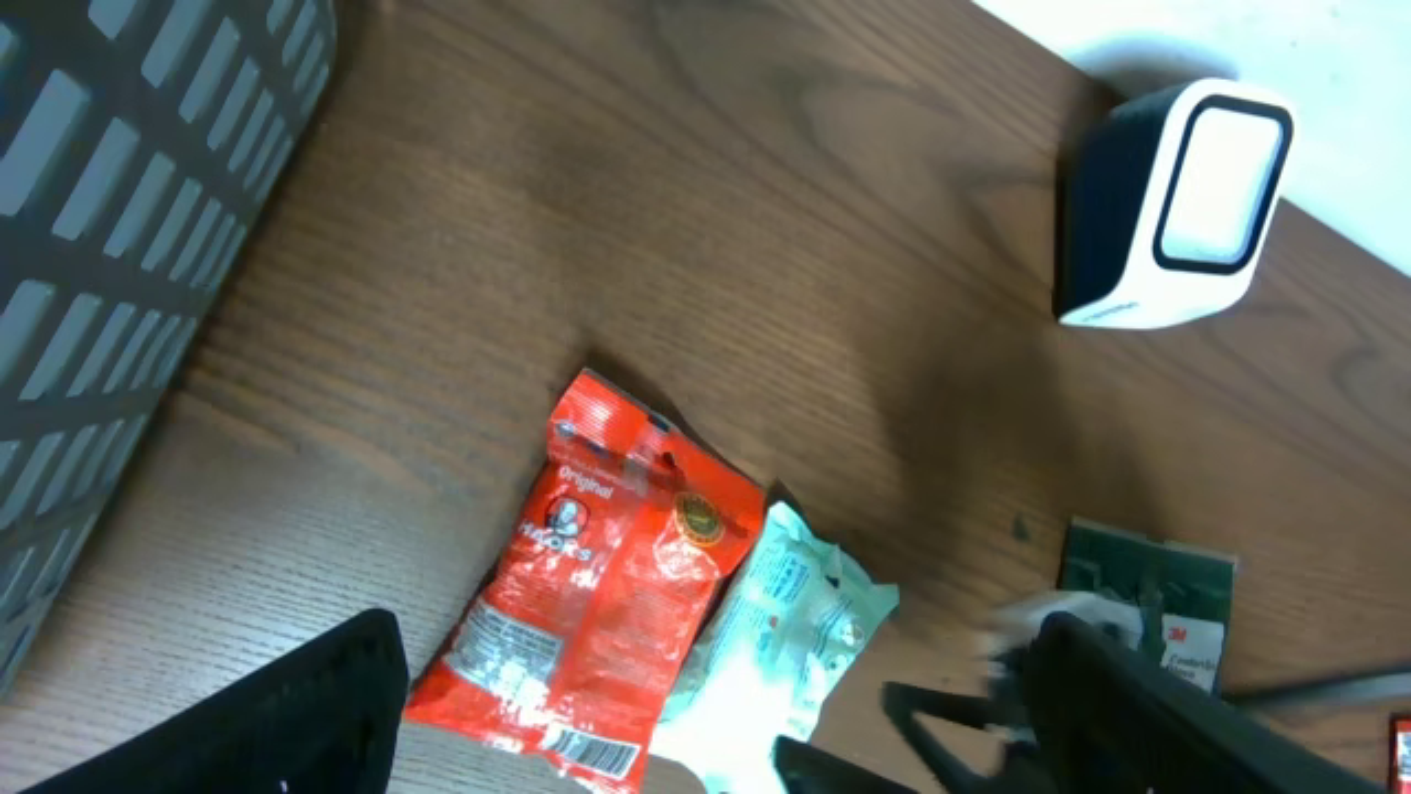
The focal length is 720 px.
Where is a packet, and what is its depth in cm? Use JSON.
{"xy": [545, 684], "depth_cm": 29.6}
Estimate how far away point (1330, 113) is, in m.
0.407
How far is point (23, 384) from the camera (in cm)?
15.2
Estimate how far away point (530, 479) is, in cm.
32.9
